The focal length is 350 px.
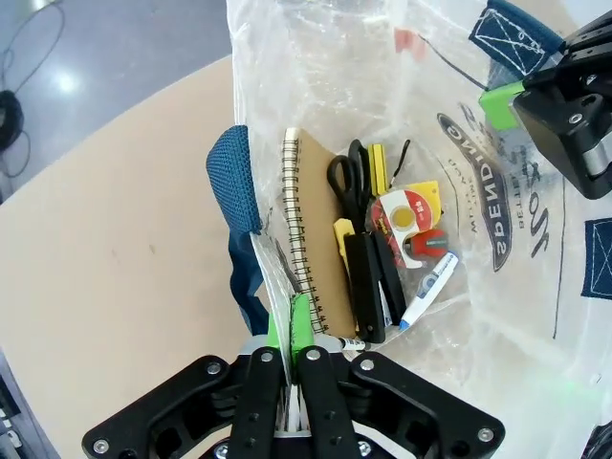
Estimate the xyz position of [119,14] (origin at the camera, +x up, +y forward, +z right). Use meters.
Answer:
(1.102, 1.318, -0.938)

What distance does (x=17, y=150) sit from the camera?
50.72 inches

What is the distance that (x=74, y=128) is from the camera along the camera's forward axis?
51.01 inches

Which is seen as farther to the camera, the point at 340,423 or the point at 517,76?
the point at 517,76

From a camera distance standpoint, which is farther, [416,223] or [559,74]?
[416,223]

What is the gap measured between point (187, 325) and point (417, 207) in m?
0.31

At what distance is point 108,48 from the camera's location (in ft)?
4.30

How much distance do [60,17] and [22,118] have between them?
0.63 metres

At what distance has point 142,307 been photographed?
0.41 meters

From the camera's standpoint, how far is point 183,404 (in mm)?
88

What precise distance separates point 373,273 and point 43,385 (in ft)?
1.74

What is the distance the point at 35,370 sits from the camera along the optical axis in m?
0.40

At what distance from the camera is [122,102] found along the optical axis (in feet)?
4.28

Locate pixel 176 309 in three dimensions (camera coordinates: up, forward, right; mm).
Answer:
(-95, 406, -161)

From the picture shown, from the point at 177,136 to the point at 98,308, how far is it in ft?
0.84

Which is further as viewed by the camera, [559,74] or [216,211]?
[216,211]

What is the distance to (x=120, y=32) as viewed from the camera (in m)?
1.31
